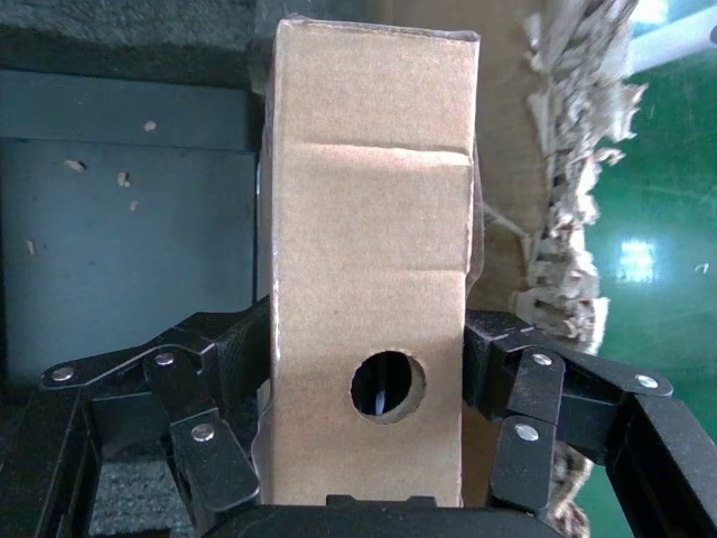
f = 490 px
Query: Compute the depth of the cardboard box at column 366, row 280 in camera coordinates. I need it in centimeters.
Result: About 12.7 centimeters.
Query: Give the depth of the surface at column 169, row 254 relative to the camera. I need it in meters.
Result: About 0.340 meters.
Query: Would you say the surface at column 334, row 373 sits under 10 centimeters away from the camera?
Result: Nope.
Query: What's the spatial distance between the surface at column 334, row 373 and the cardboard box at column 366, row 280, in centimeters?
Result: About 2.6 centimeters.
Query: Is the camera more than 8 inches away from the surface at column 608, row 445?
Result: Nope.
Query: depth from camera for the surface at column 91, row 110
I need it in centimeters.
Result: About 30.1 centimeters.
